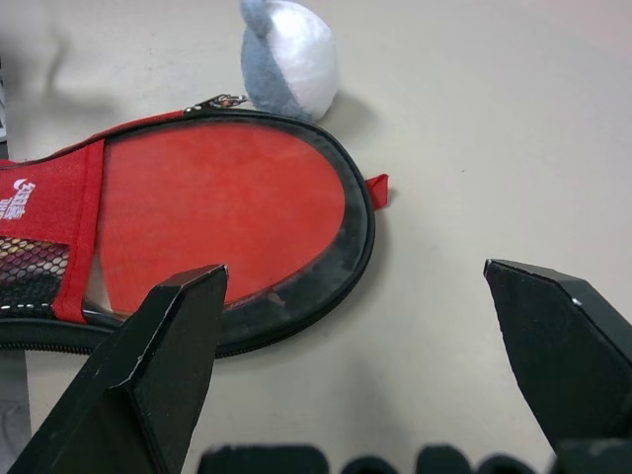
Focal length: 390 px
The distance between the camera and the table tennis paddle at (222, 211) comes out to 8.7 in.
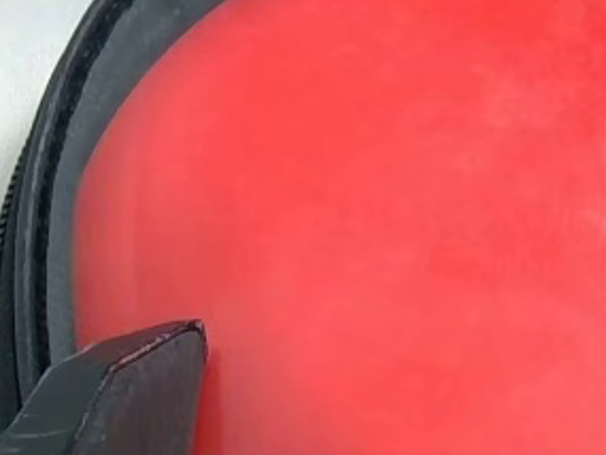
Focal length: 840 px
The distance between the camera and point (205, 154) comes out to 4.8 in.
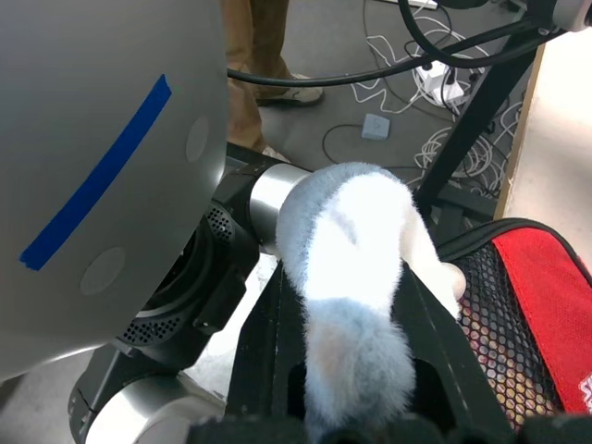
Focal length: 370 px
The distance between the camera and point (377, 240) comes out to 2.7 in.
